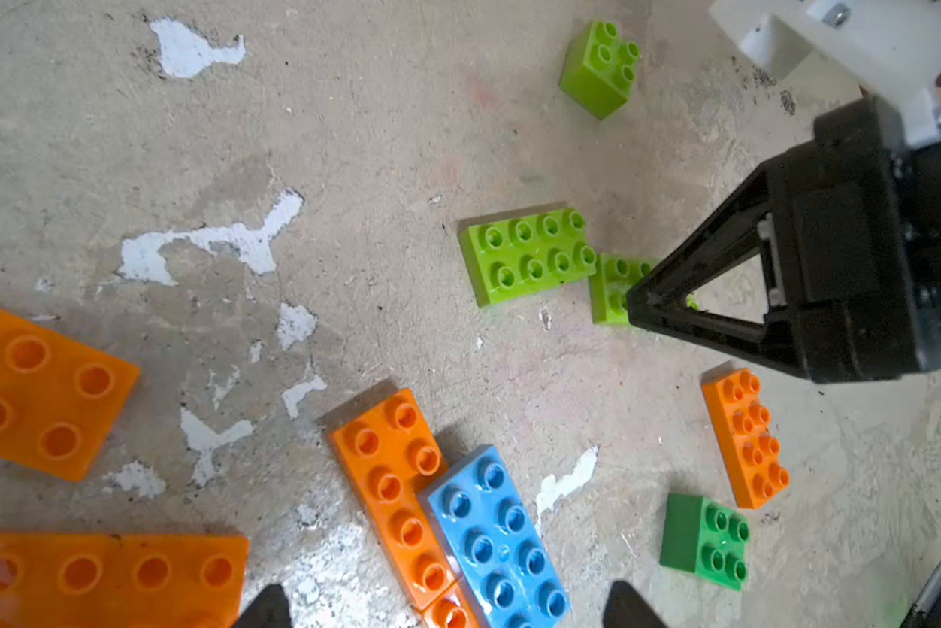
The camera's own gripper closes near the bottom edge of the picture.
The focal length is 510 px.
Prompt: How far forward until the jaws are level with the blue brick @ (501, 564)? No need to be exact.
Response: 6 centimeters

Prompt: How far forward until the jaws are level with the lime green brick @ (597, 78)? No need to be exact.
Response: 22 centimeters

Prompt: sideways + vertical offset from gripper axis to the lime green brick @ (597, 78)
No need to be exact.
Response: right by 7 centimeters; up by 8 centimeters

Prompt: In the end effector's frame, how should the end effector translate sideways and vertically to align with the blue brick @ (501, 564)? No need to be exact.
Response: right by 2 centimeters; down by 6 centimeters

